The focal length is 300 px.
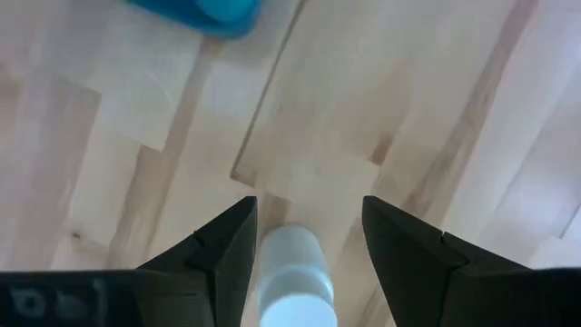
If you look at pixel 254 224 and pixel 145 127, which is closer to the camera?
pixel 254 224

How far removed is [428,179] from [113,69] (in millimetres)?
206

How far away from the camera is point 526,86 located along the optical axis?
18.4 centimetres

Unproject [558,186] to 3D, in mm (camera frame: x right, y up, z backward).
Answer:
(184, -18, -198)

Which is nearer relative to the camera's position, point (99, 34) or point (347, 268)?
point (99, 34)

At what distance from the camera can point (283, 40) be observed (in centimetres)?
17.2

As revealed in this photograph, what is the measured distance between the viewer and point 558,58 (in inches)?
7.15

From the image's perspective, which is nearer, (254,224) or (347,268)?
(254,224)

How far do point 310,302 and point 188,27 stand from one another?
0.159 m

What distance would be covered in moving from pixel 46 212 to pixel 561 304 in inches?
9.46

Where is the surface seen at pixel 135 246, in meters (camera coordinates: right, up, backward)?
(-0.101, -0.056, -0.192)

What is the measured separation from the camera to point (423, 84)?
18.1cm

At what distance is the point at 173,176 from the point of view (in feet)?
0.605

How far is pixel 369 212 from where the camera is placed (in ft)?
0.329

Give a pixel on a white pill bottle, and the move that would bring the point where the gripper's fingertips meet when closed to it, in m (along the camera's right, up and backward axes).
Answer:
(292, 272), offset (-0.009, -0.036, -0.033)

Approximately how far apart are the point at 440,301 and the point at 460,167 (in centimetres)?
15.5

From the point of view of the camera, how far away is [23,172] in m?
0.179

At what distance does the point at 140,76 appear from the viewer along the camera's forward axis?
172mm
